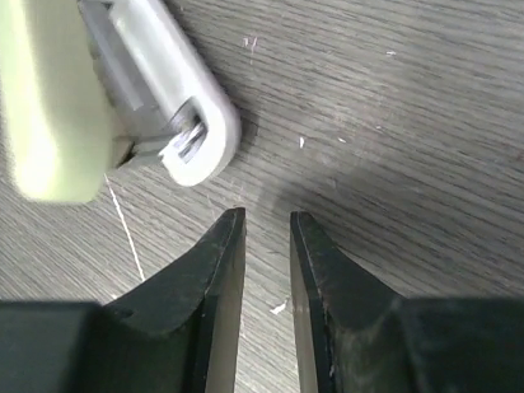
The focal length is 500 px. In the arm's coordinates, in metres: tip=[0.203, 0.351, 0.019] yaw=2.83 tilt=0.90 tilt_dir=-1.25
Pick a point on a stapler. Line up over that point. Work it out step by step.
Stapler: pixel (107, 89)
Spot straight below the gripper: (282, 215)
Error right in the picture ≈ -0.024 m
Error up in the picture ≈ 0.039 m
Picture right, in the arm's axes = (cos(yaw), sin(yaw)) = (cos(2.83), sin(2.83)) = (-0.952, 0.307)
Picture up, in the arm's axes = (-sin(yaw), cos(yaw)) = (-0.307, -0.952)
Move = error right * picture right + error up * picture up = -0.024 * (-0.952, 0.307) + 0.039 * (-0.307, -0.952) = (0.011, -0.044) m
Goal = tip + move = (0.203, 0.351) + (0.011, -0.044) = (0.214, 0.307) m
Length of the move = sqrt(0.011^2 + (-0.044)^2) = 0.045 m
Lined up before moving (within 0.02 m)? 0.045 >= 0.02, so no
